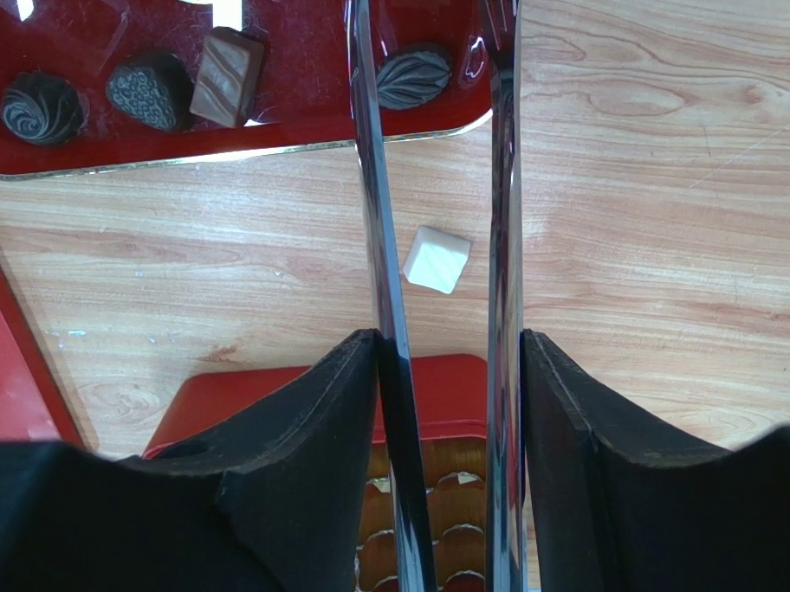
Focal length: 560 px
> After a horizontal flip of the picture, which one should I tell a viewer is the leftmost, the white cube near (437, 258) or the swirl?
The white cube
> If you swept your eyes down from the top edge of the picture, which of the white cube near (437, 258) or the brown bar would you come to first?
The brown bar
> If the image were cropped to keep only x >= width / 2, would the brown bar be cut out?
Yes
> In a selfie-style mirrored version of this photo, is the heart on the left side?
No
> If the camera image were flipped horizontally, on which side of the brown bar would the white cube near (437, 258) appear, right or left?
Left
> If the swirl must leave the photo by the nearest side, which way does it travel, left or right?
Left
